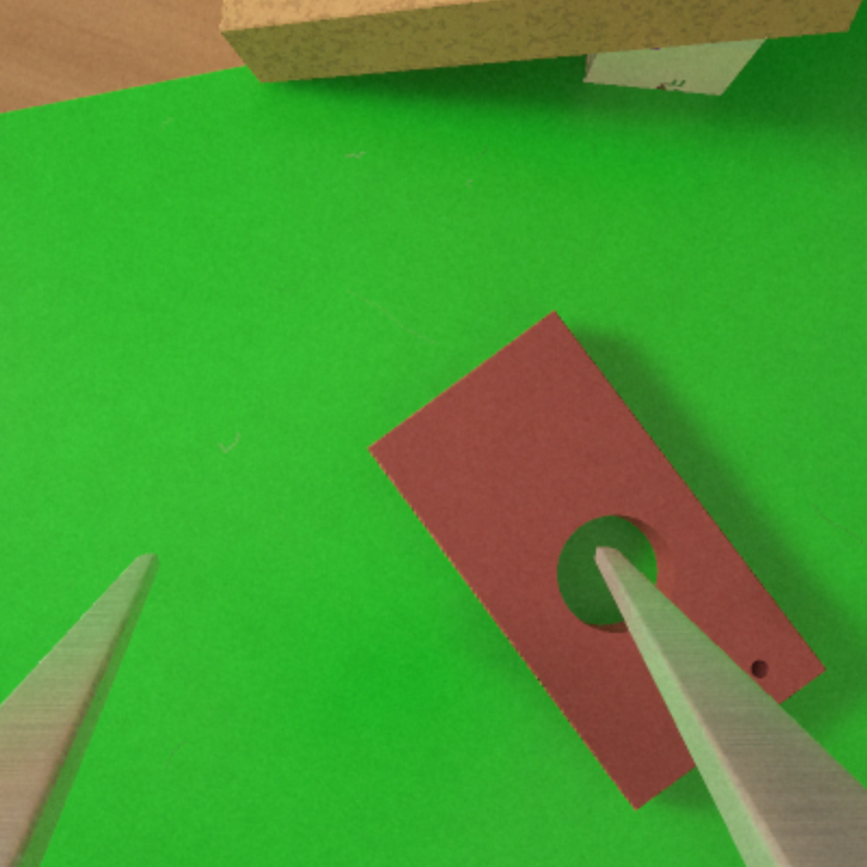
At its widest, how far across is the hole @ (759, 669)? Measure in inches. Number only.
0.2
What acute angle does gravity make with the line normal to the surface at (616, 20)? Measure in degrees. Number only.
90
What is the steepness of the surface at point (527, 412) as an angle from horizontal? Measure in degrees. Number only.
0
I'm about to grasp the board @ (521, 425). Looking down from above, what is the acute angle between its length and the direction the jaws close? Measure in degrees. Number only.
54
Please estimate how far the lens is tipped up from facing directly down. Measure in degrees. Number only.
7
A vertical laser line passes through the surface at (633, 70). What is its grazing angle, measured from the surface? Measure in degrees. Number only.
0
